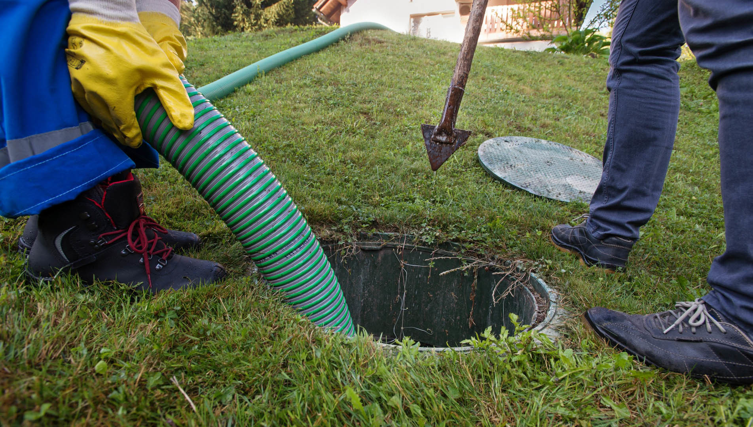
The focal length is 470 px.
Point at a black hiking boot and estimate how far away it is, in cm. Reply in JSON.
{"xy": [112, 243], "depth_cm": 75.2}
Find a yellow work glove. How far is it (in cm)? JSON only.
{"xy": [121, 74], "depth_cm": 64.6}
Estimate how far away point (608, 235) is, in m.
0.959
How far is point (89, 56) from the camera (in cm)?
63.9
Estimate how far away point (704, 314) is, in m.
0.676
